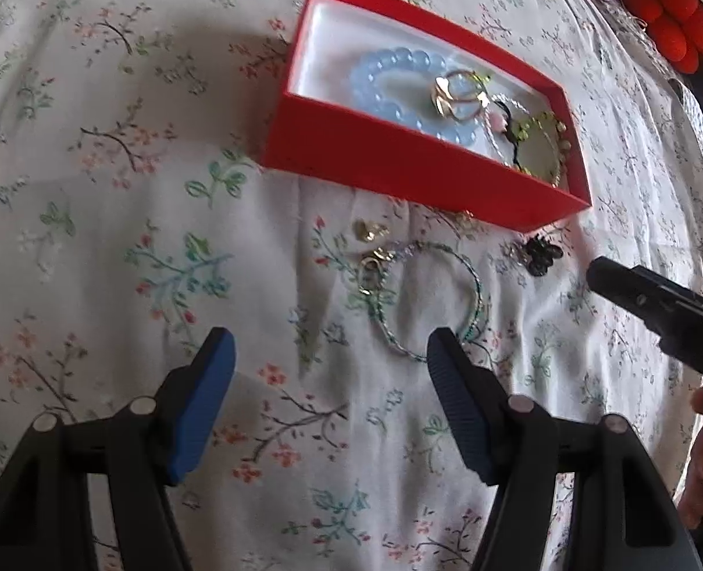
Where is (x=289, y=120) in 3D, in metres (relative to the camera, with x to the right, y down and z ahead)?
(-0.024, -0.065, 0.129)

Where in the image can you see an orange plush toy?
[675, 24]

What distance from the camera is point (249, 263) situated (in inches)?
5.98

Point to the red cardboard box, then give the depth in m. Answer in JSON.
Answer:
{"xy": [401, 157], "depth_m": 0.150}

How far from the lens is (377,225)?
7.13 inches

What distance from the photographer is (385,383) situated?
6.63 inches

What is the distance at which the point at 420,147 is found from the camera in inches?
5.59

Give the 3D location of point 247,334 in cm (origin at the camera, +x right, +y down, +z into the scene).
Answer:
(-4.4, 2.1, 14.8)

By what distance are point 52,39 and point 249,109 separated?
6.44 inches

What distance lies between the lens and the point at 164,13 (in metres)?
0.150

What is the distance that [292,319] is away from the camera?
0.157 meters

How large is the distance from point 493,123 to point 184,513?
0.831ft

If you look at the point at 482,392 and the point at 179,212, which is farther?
the point at 179,212

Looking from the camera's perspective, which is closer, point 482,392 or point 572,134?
point 482,392

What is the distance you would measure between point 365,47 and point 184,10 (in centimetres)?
12.2

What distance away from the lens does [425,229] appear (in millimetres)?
190

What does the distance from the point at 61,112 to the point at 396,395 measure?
231 mm

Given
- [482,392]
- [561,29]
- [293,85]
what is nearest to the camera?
[482,392]

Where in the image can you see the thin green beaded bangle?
(423, 300)

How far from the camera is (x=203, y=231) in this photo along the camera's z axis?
14.5 cm
